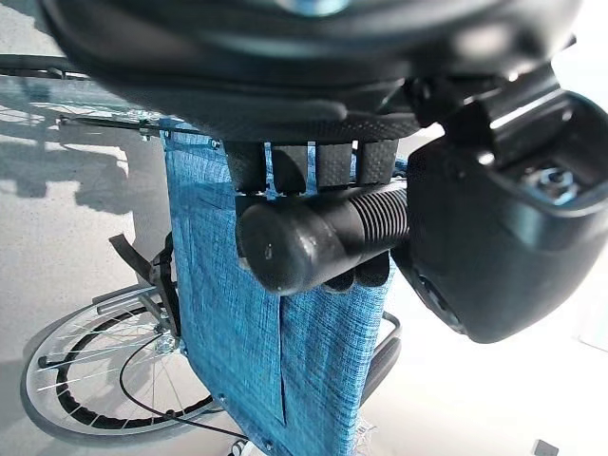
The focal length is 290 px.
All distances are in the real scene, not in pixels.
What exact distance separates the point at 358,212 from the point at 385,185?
0.068 ft

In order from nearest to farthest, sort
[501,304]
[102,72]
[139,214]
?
[102,72] < [501,304] < [139,214]

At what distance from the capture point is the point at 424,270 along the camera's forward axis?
86 millimetres

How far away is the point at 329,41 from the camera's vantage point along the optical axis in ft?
0.142

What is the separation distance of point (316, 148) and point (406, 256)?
0.161 ft

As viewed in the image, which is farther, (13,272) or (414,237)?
(13,272)

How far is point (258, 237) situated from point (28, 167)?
797mm

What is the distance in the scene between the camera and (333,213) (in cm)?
8.7

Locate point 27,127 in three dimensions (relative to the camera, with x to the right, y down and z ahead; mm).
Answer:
(-597, -226, 577)

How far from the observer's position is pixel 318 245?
8.1 centimetres

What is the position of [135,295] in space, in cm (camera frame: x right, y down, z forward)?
(-49.0, 15.4, 76.6)

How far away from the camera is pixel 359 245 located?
0.293 ft

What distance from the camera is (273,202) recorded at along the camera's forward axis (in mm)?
88

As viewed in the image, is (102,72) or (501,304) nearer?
(102,72)

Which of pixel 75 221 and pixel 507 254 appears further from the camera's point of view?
pixel 75 221

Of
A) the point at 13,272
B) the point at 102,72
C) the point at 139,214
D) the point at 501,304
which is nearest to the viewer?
the point at 102,72

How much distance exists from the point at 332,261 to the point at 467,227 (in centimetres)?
3.6

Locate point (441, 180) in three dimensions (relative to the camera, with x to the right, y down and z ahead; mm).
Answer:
(29, -14, 68)

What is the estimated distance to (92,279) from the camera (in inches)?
29.35

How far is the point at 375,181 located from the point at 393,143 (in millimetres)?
15

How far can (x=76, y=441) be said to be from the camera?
483 millimetres

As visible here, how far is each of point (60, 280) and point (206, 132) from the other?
873 mm

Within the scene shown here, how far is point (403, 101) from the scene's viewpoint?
0.061 m
